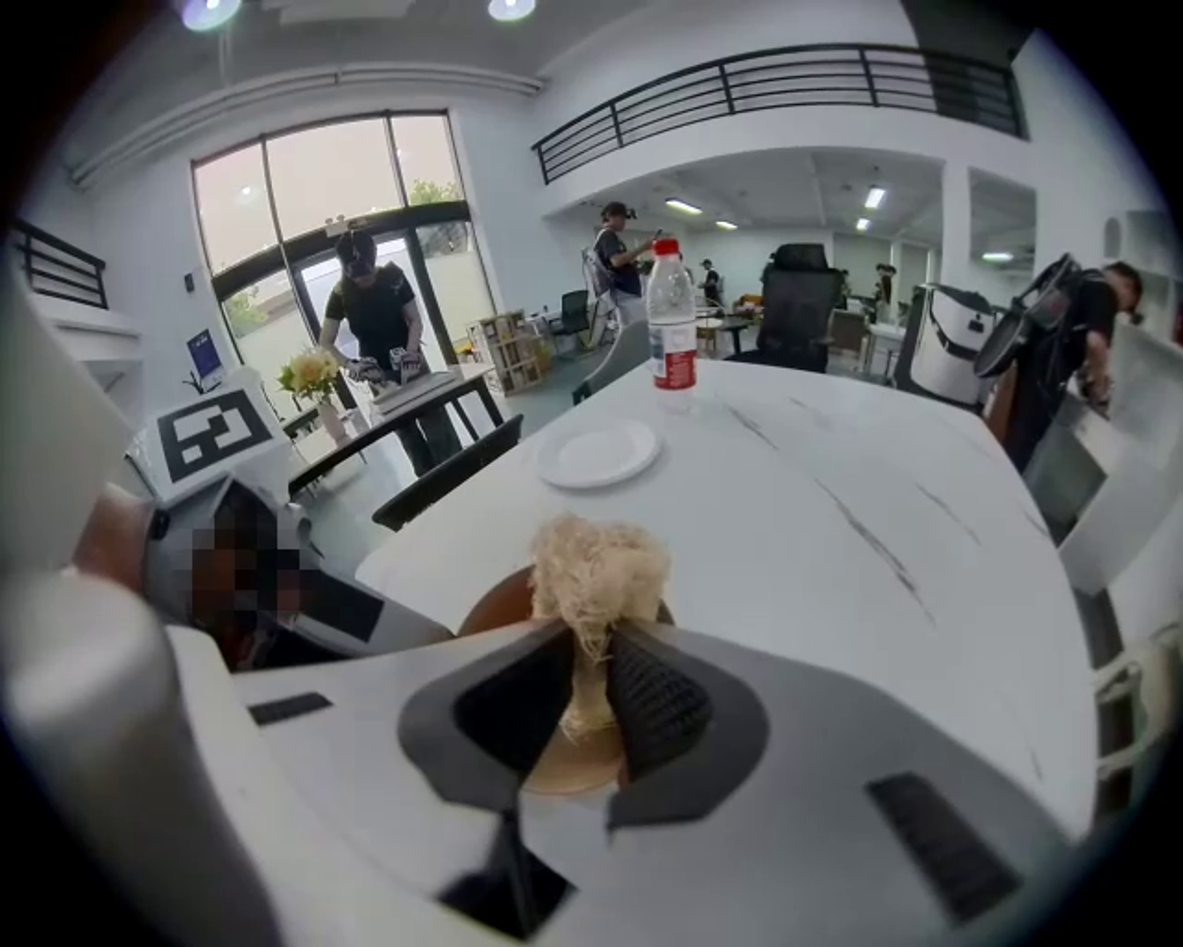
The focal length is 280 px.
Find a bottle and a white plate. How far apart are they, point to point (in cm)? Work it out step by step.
Bottle: pixel (671, 291), depth ~ 29.3 cm
White plate: pixel (588, 455), depth ~ 33.3 cm
Difference across the image ~ 22.3 cm
Depth difference = 33.3 - 29.3 = 4.0 cm
Total distance = sqrt(difference across the image**2 + depth difference**2) = sqrt(22.3**2 + 4.0**2) = 22.7 cm
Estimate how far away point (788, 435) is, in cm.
29.8
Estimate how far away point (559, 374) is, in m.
3.372
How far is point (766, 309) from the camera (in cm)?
146.4
